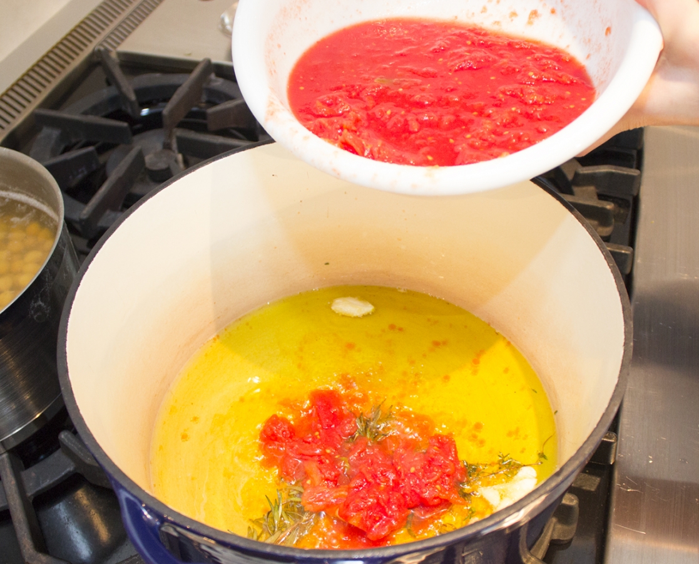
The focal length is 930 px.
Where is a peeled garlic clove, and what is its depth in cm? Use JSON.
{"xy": [352, 306], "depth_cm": 60.8}
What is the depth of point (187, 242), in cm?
53.5
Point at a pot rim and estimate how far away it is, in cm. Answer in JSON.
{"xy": [392, 551], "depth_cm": 36.0}
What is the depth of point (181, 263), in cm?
54.0
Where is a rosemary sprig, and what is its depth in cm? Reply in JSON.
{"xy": [283, 518], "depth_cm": 49.3}
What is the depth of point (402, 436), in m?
0.54
